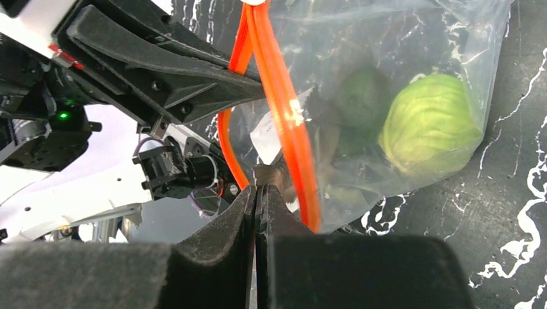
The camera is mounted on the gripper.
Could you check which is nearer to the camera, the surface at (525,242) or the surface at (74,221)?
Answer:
The surface at (525,242) is in front.
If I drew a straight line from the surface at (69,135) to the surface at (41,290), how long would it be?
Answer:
About 30.4 centimeters.
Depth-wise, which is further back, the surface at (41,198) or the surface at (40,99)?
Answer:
the surface at (41,198)
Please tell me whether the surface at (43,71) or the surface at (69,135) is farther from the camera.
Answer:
The surface at (69,135) is further away.
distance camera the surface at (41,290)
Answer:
3.2 centimeters or so.
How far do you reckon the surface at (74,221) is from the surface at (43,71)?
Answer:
Around 29.1 centimeters.
